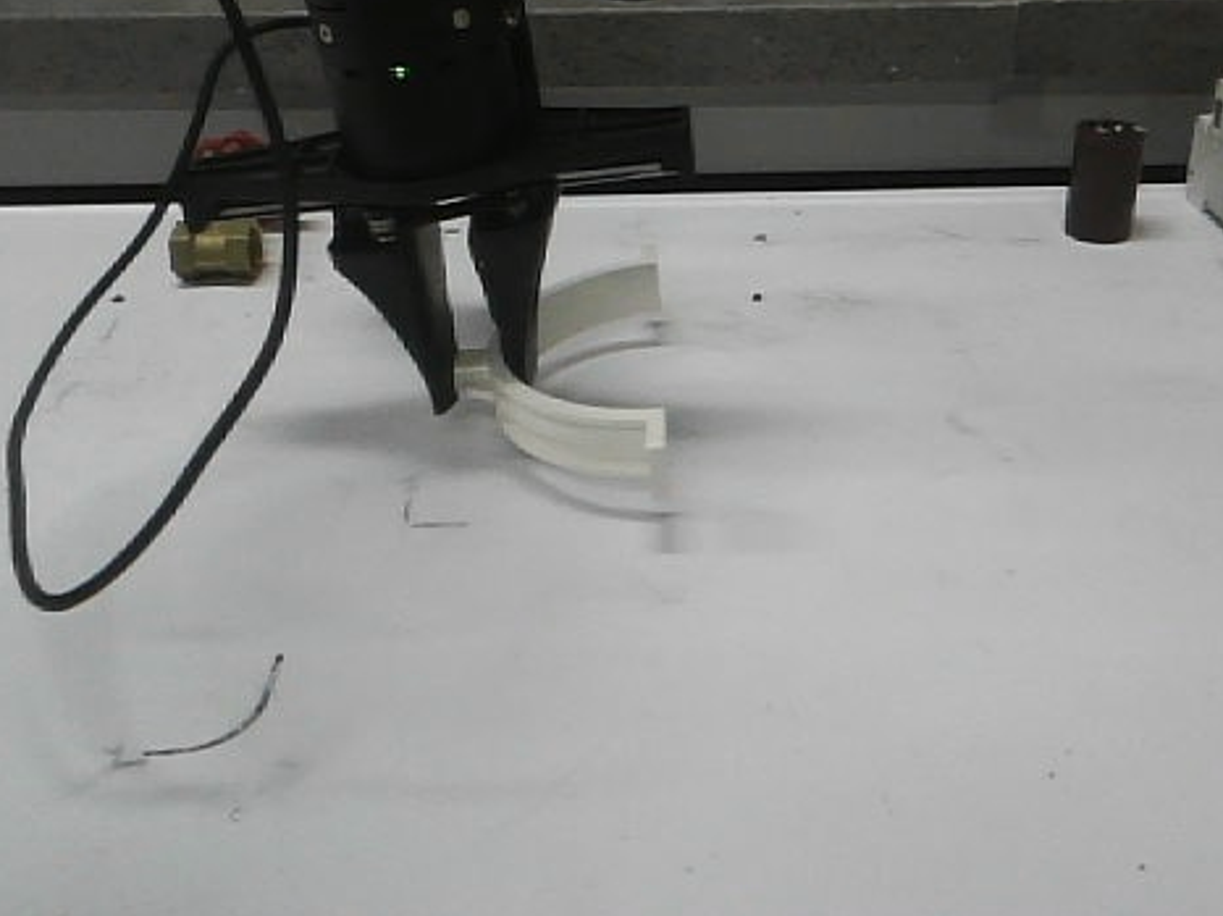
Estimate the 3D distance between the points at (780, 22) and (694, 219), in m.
0.10
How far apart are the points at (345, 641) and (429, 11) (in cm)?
17.7
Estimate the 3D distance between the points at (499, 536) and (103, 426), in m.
0.17
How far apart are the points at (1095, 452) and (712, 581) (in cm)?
14.6
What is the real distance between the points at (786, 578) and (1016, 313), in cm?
20.1
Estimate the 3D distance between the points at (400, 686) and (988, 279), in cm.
32.1
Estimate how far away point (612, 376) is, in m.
0.49
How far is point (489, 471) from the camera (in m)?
0.43
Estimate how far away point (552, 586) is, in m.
0.38
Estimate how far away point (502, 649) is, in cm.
35.2
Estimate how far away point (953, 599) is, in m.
0.37
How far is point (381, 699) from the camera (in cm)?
33.4
